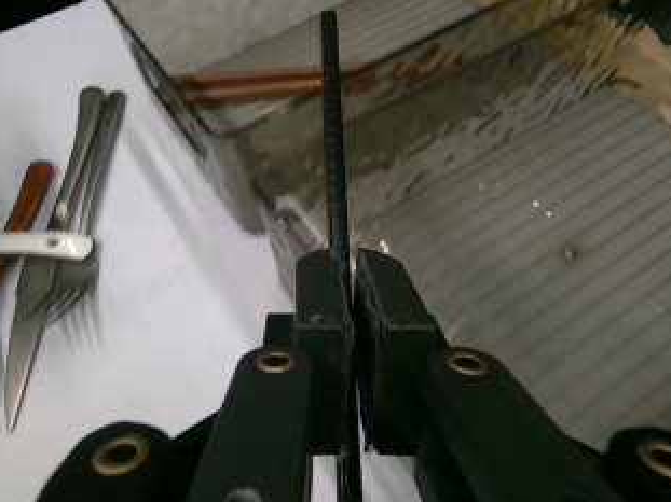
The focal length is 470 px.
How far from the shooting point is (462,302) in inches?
9.10

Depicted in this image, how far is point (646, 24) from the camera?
28.0 cm

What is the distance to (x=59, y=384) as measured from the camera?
0.704 feet

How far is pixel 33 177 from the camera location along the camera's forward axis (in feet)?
0.906

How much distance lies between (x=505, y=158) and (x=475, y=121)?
0.041 m

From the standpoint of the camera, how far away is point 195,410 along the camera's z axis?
0.680 feet

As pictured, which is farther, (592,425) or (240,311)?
(240,311)

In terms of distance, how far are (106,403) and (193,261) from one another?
0.082m

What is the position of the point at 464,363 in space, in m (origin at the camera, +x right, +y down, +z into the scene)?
(0.019, 0.017, 0.073)

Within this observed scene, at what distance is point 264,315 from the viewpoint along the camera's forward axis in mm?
230

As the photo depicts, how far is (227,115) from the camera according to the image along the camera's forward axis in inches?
11.95

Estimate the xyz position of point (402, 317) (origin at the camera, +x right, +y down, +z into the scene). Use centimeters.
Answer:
(1.1, 1.1, 7.6)

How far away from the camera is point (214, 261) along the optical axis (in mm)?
248

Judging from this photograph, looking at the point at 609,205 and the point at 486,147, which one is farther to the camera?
the point at 486,147

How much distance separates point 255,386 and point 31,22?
463mm

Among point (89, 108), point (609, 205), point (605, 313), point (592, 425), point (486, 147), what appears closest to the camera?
point (592, 425)

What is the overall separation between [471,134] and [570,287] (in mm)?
92

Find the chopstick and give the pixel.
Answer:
(333, 123)
